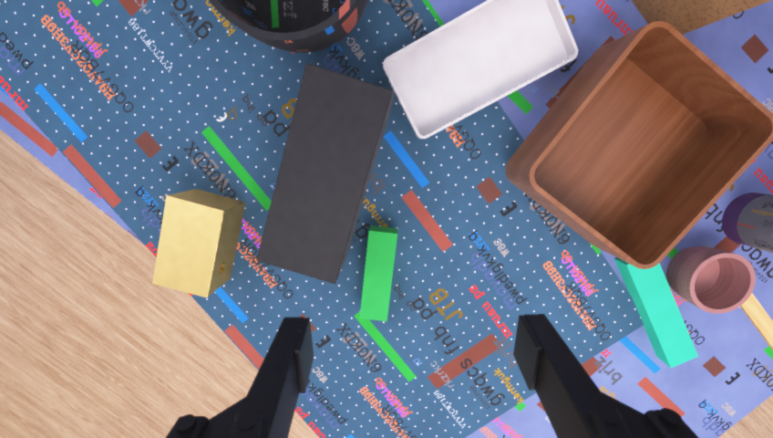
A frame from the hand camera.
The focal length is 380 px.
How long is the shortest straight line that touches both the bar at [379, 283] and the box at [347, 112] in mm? approximately 12 millimeters
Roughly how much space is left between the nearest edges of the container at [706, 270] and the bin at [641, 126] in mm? approximately 49 millimeters
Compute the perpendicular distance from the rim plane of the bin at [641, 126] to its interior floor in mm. approximately 55 millimeters
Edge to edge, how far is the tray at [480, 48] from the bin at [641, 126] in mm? approximately 13 millimeters
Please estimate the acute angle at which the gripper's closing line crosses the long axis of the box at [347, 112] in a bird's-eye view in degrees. approximately 72 degrees
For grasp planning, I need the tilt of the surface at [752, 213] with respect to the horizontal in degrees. approximately 90 degrees
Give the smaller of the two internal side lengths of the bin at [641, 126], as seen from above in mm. approximately 113 millimeters
